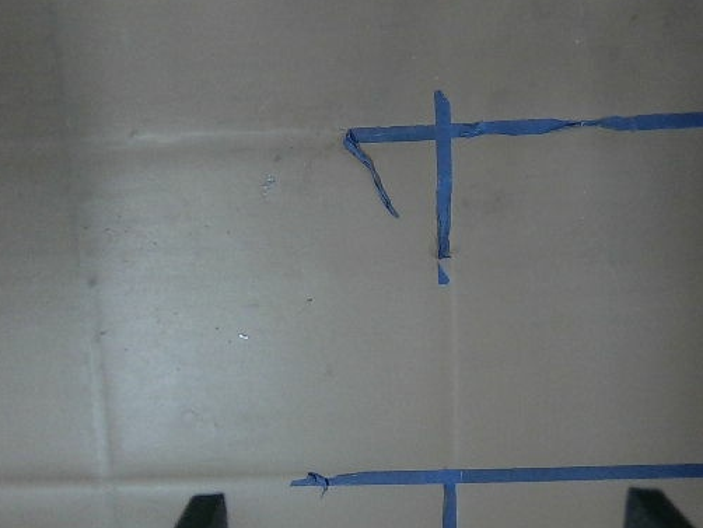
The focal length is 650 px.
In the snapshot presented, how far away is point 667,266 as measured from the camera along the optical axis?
431 millimetres

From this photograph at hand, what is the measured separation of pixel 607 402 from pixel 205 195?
31.1 centimetres

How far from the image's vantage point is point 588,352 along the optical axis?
44.2cm

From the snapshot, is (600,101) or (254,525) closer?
(600,101)

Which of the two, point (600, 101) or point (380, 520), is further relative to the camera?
point (380, 520)

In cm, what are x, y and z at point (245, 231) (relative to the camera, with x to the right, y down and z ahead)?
(-7.2, -2.2, 44.7)

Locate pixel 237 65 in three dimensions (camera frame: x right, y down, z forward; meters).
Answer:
(-0.075, -0.131, 0.434)

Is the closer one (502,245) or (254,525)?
(502,245)

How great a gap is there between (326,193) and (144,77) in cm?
14.3

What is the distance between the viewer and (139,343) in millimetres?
462

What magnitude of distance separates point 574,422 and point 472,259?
0.136 metres

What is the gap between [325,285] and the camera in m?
0.448

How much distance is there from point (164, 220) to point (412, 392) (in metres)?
0.208

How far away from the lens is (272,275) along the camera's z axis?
17.72 inches

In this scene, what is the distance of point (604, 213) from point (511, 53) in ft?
0.399

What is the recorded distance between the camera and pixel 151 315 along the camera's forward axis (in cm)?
45.9

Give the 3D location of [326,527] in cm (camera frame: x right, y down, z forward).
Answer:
(-1.8, 19.1, 47.1)

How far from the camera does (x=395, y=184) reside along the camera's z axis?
0.437m

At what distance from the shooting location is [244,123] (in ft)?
1.438

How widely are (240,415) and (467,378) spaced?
16.2 cm

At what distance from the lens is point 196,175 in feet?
1.459
